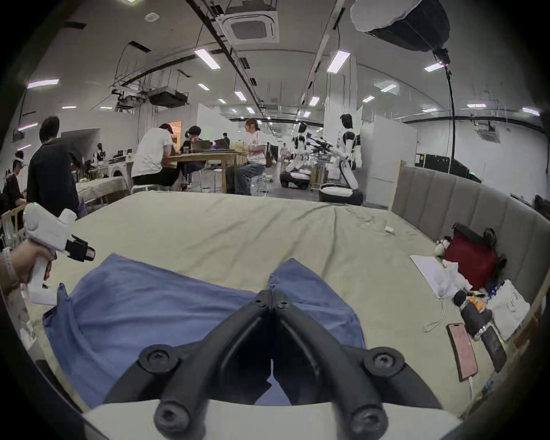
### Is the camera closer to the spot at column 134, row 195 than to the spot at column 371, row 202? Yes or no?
Yes.

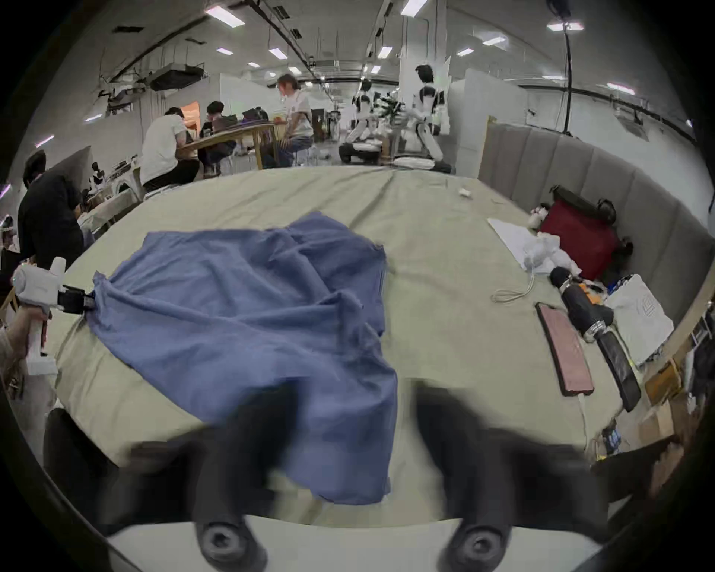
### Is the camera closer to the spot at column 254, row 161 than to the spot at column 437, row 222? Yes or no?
No.

